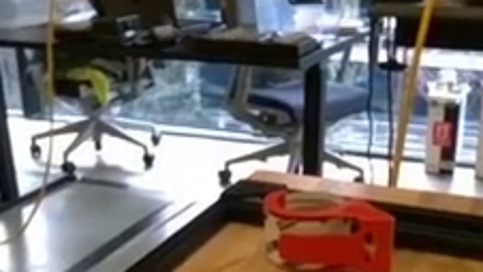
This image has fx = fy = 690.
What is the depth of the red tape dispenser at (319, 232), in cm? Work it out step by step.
Real span ≈ 12.2 cm
Edges: (265, 226), (393, 241)
Apparent span = √((393 − 265)² + (241 − 226)²) = 129 px
Depth = focal length × real span ÷ apparent span = 690 × 12.2 ÷ 129 = 65.3 cm
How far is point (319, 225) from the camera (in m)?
0.64
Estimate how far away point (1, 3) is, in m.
2.56
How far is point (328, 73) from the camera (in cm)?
255.2
